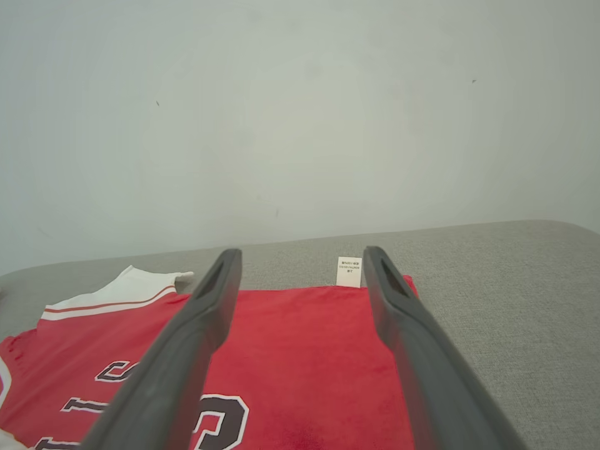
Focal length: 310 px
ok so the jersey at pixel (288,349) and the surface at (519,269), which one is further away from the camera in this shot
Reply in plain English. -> Seen from the camera, of the jersey at pixel (288,349) and the surface at (519,269) the further one is the surface at (519,269).
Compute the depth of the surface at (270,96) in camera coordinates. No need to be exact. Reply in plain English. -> Seen from the camera, the surface at (270,96) lies at a depth of 57 cm.
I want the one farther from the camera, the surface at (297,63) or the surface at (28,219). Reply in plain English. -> Of the surface at (297,63) and the surface at (28,219), the one farther from the camera is the surface at (28,219).
